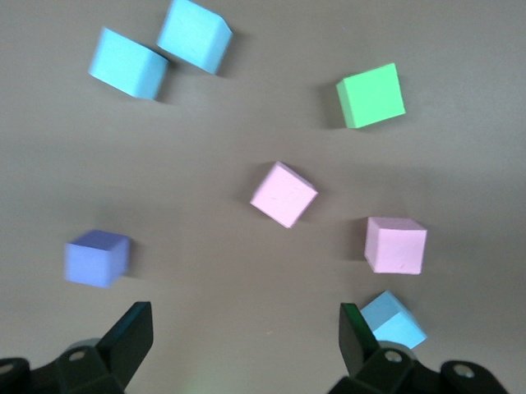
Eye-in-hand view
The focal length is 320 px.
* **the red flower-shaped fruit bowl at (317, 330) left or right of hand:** not in the image
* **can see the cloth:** 0
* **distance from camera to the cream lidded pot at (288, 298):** cream lidded pot not found
